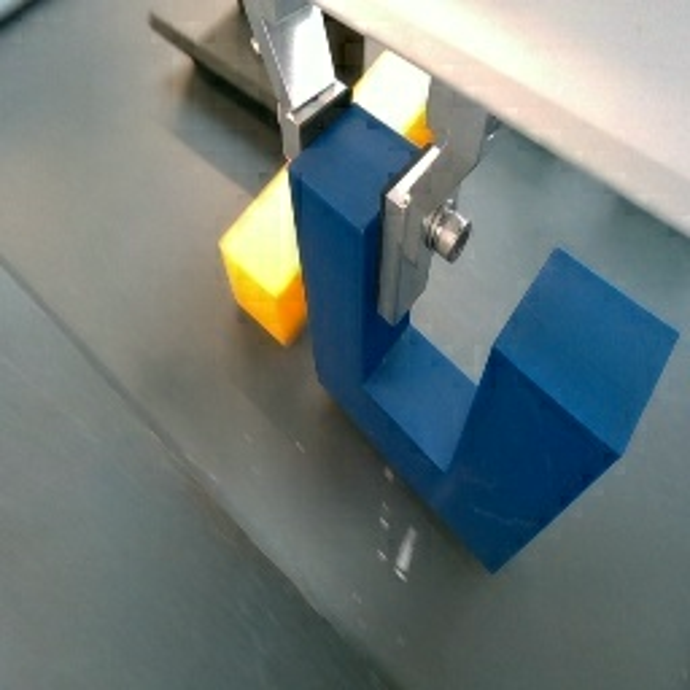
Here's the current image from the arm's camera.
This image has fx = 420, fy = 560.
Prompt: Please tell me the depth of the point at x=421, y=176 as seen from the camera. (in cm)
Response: 11.0 cm

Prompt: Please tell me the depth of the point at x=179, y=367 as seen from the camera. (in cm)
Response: 22.3 cm

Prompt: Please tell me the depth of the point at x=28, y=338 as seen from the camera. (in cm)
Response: 20.6 cm

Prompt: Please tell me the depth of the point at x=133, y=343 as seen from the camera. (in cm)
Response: 22.9 cm

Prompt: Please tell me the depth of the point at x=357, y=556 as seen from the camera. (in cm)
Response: 18.7 cm

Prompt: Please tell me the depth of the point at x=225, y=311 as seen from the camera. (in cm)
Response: 23.6 cm

